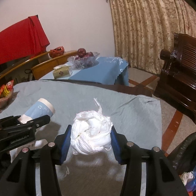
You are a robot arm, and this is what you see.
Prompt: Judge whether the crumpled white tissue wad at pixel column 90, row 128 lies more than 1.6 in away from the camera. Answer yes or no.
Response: yes

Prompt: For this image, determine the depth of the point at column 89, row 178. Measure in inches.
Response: around 5.1 in

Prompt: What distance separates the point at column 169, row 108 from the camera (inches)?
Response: around 34.6 in

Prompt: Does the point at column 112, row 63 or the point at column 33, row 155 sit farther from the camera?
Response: the point at column 112, row 63

